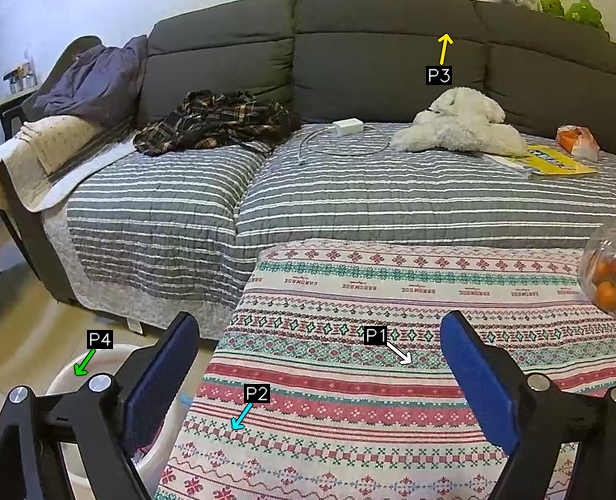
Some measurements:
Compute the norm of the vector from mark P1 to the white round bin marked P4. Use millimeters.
A string stretched from mark P1 to the white round bin marked P4 would measure 388 mm.
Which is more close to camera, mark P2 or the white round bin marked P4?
Between mark P2 and the white round bin marked P4, the lens is nearest to mark P2.
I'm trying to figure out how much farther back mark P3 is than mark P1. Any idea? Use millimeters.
The extra depth of mark P3 over mark P1 is 439 mm.
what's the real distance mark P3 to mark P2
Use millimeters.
The straight-line distance between mark P3 and mark P2 is 1021 mm.
